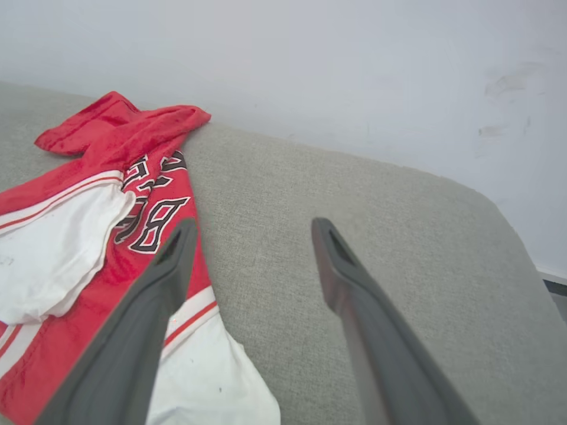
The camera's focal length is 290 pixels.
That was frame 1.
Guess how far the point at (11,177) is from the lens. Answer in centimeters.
roughly 26.6 centimetres
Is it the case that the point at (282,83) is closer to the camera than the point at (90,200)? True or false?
false
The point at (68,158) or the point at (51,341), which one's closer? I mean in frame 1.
the point at (51,341)
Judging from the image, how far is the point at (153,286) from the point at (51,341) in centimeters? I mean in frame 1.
roughly 17.6 centimetres
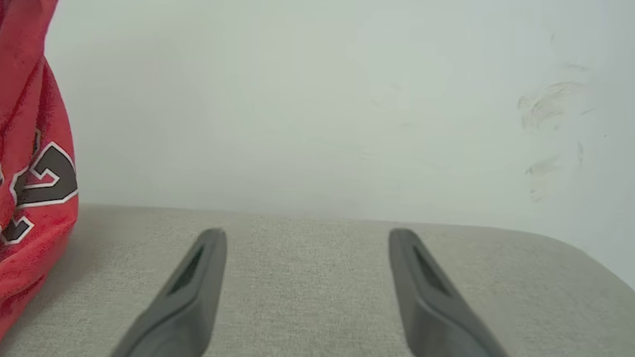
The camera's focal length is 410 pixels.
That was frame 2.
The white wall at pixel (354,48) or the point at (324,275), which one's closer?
the point at (324,275)
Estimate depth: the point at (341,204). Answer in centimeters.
roughly 63.9 centimetres
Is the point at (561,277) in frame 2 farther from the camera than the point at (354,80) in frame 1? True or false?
false
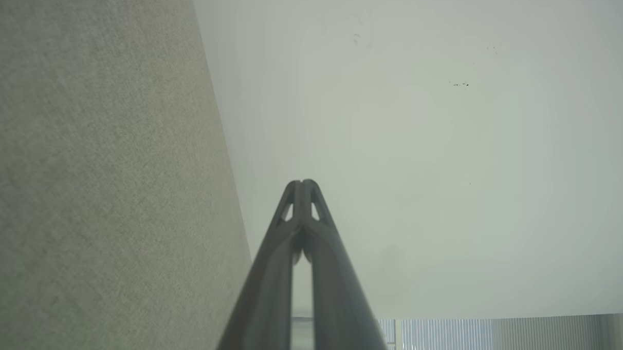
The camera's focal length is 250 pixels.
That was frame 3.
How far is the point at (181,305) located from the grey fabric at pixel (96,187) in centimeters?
roughly 15.9 centimetres
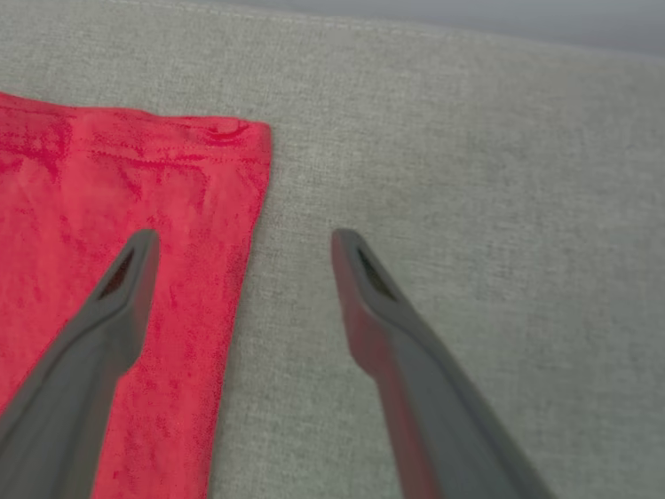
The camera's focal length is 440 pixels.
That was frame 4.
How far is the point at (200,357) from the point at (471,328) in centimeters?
roughly 10.5 centimetres
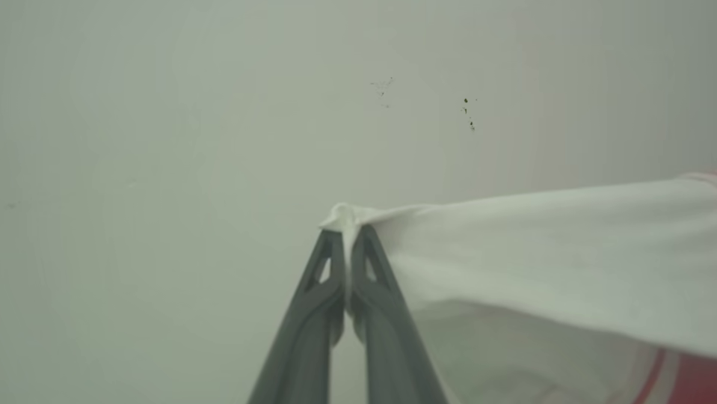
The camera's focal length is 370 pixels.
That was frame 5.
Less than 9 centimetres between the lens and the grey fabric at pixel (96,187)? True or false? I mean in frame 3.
false
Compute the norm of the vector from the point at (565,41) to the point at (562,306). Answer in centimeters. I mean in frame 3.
roughly 113.9 centimetres
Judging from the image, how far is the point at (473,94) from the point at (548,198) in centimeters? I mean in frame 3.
roughly 48.8 centimetres
